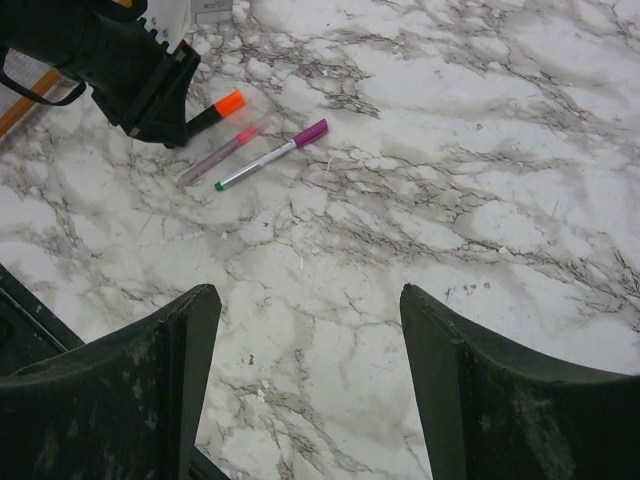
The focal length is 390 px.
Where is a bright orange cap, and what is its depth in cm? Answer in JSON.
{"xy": [232, 102], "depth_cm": 44.0}
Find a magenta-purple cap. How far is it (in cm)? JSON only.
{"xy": [316, 130], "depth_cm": 42.7}
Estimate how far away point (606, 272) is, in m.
0.344
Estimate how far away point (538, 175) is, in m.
0.380
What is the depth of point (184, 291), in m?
0.408
